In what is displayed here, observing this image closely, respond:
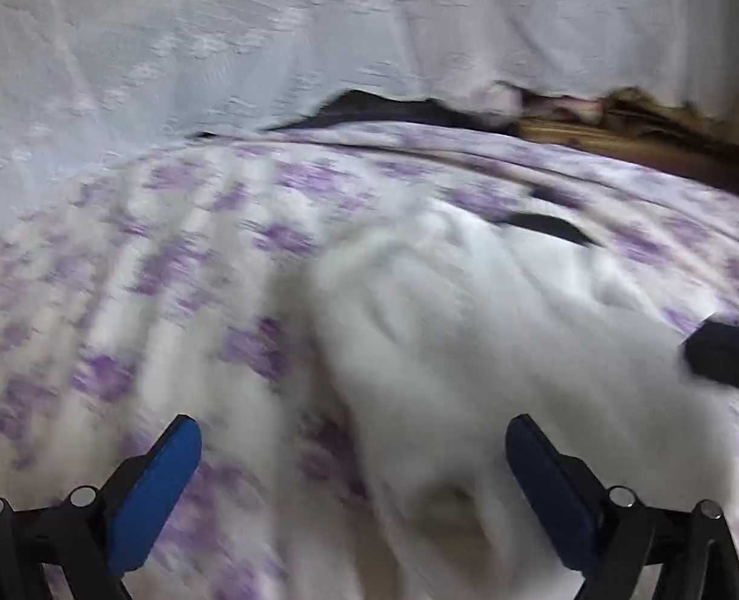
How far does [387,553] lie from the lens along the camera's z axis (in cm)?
11.3

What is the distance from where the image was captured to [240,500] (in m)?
0.123

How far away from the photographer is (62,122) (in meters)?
0.394

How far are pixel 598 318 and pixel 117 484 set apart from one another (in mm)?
203

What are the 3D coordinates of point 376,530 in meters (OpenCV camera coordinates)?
(0.003, 0.086, 0.120)

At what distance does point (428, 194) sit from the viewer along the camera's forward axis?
12.58 inches

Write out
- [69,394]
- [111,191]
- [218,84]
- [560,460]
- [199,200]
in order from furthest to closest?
[218,84] → [111,191] → [199,200] → [69,394] → [560,460]

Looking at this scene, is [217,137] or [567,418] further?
[217,137]

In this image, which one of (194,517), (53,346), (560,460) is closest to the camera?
(560,460)

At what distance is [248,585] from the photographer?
0.099m

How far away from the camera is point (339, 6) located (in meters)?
0.386

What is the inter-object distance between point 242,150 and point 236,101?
0.154 meters

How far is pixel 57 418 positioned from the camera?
0.145 metres

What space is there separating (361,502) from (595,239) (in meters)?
0.266

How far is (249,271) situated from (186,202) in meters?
0.137

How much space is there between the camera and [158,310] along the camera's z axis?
20.7cm

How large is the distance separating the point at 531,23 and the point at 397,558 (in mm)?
589

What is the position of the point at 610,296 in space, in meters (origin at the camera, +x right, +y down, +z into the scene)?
(0.133, -0.004, 0.173)

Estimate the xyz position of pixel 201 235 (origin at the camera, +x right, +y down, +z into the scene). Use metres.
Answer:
(-0.131, -0.052, 0.267)

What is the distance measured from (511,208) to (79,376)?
13.77 inches

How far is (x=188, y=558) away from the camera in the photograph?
0.333 feet

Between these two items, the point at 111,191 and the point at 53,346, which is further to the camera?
the point at 111,191

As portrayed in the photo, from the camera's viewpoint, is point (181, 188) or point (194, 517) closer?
point (194, 517)
